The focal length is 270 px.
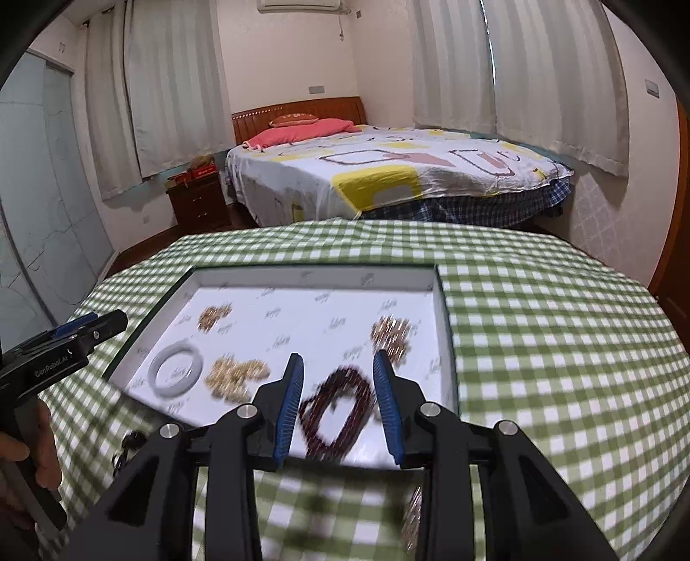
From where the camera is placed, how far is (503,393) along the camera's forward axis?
17.8 centimetres

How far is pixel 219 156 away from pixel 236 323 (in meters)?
2.327

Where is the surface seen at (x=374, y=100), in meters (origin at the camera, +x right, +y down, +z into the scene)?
(0.392, -1.981, 2.123)

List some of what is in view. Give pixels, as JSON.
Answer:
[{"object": "dark bead bracelet", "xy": [337, 410]}]

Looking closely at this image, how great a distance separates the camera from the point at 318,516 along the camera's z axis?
0.419 feet

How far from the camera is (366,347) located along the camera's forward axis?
24.0 cm

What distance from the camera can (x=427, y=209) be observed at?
23.45 inches

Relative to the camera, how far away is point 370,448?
164 millimetres

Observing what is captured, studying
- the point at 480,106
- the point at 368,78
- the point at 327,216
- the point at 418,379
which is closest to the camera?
the point at 418,379

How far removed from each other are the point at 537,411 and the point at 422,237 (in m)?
0.352

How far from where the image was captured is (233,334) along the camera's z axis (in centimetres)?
27.4

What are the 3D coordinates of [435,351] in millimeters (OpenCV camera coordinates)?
(89, 50, 223)

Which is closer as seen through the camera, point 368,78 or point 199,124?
point 199,124

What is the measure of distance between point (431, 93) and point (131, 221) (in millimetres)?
2818

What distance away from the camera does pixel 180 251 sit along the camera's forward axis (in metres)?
0.484

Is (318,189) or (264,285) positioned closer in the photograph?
(264,285)

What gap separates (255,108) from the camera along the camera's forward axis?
193.3 centimetres

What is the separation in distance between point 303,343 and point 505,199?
88.1 centimetres
